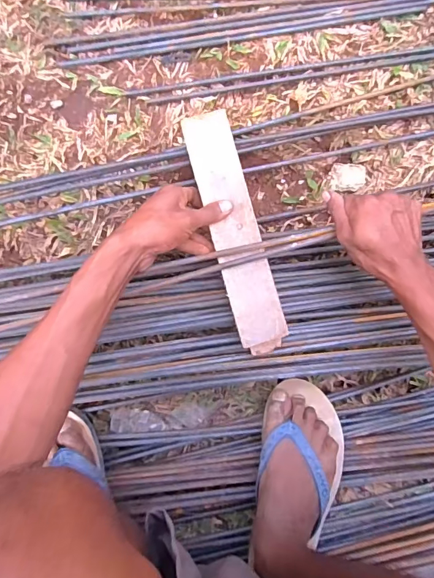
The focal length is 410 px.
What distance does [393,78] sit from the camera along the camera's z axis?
1.754 ft

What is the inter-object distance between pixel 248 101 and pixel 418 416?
49.4 cm

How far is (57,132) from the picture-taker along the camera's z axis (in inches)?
22.24

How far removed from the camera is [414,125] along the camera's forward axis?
545 millimetres

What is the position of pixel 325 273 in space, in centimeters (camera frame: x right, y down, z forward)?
(14.0, -2.1, 52.3)

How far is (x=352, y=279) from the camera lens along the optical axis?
522mm

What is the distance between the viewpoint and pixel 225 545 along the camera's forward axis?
23.38 inches

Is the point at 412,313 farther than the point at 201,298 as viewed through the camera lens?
No

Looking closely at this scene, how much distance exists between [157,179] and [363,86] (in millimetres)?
315

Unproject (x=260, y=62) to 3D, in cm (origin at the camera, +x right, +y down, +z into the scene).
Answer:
(6.2, -32.0, 54.8)

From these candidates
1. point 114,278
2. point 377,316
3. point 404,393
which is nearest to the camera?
point 114,278

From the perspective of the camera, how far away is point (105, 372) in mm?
528

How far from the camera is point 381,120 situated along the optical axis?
53.6cm

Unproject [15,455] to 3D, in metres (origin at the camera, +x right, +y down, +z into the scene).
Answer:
(-0.154, 0.126, 0.338)

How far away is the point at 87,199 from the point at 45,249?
0.10 meters

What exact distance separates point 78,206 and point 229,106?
248 millimetres

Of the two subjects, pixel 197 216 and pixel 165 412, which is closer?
pixel 197 216

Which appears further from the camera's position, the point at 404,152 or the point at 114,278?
the point at 404,152

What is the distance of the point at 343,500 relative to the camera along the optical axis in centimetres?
60.8

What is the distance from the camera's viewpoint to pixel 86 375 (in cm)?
52.7

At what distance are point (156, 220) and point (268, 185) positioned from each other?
20.8 cm

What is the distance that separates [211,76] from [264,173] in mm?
157

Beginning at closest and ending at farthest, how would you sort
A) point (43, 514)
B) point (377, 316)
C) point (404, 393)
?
point (43, 514), point (377, 316), point (404, 393)
